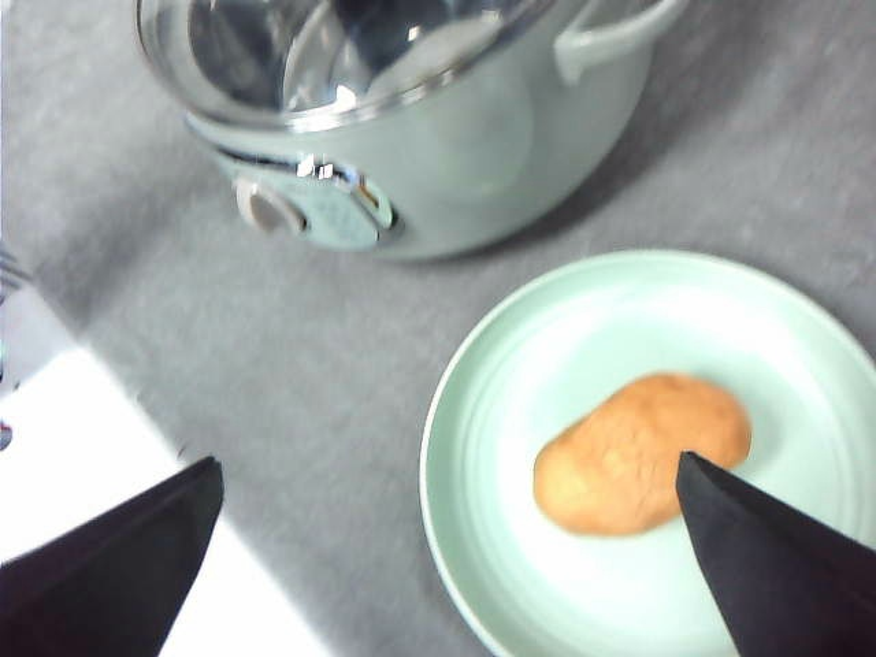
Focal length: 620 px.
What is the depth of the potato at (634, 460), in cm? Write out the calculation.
Real size ≈ 8.5 cm
Edges: (554, 520), (727, 393)
Size in the image = √((727 - 554)² + (520 - 393)²) = 215 px
Depth = focal length · real size / size in the image = 620 · 8.5 / 215 = 24.5 cm
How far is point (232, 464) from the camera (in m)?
0.36
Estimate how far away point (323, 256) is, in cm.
39.2
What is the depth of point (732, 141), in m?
0.33
